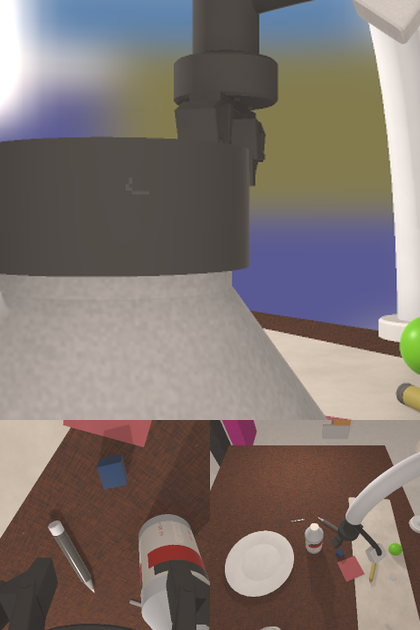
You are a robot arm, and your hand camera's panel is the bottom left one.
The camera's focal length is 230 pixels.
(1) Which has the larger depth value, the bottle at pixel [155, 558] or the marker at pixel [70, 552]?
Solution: The marker is further away.
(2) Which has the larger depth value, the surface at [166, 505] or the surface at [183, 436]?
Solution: The surface at [166, 505] is further away.
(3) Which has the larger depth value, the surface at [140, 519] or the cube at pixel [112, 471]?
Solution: The surface at [140, 519] is further away.
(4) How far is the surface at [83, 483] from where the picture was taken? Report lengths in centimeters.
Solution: I'd estimate 27.2cm.
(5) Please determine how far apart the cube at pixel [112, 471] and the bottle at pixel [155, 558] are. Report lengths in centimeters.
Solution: Roughly 9.6cm.
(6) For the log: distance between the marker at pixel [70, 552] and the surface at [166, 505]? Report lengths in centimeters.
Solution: About 13.7cm, straight-line.
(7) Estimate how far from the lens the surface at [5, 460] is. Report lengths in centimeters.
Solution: Roughly 26.6cm.
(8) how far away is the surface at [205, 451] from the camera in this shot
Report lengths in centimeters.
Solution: Estimated at 23.7cm.
